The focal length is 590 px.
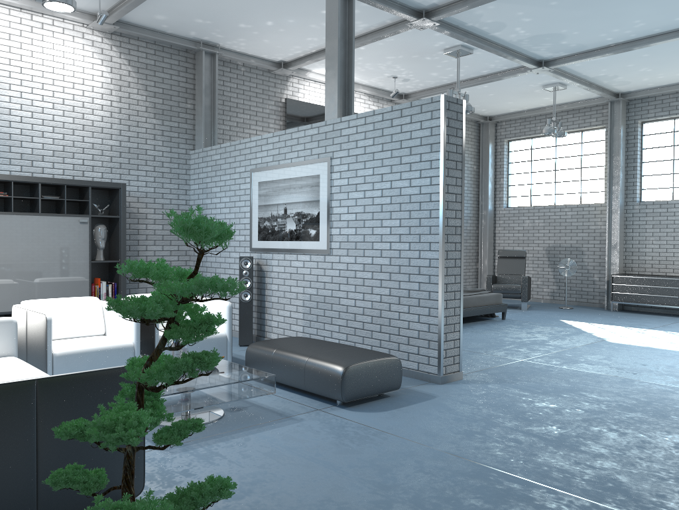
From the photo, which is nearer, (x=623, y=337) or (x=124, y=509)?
(x=124, y=509)

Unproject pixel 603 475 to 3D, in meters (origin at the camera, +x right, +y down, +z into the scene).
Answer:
(1.40, 1.17, 3.12)

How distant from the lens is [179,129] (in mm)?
8263

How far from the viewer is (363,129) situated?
578cm

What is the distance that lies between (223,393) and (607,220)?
360 inches

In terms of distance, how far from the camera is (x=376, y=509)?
2713 millimetres

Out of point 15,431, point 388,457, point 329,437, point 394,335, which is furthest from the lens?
point 394,335

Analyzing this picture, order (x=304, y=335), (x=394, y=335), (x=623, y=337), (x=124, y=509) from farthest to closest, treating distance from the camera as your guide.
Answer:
1. (x=623, y=337)
2. (x=304, y=335)
3. (x=394, y=335)
4. (x=124, y=509)

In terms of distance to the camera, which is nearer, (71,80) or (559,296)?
(71,80)

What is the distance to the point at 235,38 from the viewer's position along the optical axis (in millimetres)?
8075

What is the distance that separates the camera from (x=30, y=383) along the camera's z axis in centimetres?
239

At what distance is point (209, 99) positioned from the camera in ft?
27.3

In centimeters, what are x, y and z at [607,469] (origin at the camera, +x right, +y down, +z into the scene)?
(147, 117, 322)

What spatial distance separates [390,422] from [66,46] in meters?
6.14

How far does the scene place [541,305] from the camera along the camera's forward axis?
11.7 meters

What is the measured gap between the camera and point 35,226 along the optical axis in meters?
6.50

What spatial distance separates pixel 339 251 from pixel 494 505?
11.7 ft

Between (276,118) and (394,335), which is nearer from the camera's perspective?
(394,335)

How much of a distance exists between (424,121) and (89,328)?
3502mm

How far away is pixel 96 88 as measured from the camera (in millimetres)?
7482

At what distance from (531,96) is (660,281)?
160 inches

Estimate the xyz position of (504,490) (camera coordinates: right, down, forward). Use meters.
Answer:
(0.82, 1.17, 2.93)

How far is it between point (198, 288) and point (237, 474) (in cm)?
162
